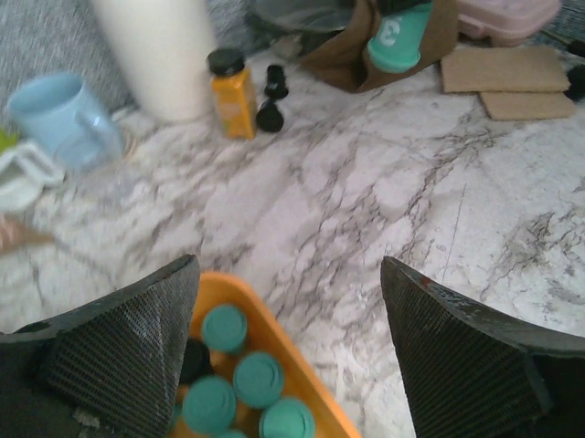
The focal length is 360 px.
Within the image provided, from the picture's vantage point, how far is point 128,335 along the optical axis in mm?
89

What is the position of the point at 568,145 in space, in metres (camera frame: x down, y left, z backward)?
(-0.088, -0.324, -0.416)

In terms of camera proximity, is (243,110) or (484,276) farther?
(243,110)

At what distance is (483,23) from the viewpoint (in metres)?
0.53

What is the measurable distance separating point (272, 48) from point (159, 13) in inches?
8.93

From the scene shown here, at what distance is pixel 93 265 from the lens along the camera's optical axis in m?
0.37

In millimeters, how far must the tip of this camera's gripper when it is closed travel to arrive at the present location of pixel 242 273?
207

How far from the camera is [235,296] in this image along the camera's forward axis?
278 mm

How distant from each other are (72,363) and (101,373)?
0.01 m

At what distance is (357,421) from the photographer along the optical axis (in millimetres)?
265

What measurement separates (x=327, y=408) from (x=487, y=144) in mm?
365

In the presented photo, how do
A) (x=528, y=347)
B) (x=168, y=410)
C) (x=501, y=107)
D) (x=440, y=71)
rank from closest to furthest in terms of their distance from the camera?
(x=528, y=347), (x=168, y=410), (x=501, y=107), (x=440, y=71)

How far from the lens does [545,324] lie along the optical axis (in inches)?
11.64

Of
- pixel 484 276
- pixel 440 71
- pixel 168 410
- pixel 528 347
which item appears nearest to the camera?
pixel 528 347

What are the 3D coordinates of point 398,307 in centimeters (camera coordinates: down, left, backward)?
(3.0, -3.7, -12.4)

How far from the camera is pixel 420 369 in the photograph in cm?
10.2

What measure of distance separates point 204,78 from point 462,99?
1.146ft

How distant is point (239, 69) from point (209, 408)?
1.104 ft

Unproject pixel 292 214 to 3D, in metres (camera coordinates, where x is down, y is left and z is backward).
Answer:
(-0.006, -0.001, -0.389)

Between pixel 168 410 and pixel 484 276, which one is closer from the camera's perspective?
pixel 168 410

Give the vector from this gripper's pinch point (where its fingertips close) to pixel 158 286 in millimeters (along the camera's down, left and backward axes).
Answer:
(2, 34, 41)

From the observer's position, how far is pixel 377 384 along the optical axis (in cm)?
27.9

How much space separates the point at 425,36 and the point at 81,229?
500 mm

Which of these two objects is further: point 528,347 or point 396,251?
point 396,251

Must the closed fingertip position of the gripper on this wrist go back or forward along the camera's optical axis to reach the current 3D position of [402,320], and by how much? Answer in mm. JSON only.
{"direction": "back", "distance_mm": 30}

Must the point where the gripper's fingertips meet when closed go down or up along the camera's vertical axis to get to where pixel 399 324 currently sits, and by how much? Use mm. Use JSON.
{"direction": "down", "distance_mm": 18}

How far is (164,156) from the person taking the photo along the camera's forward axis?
465mm
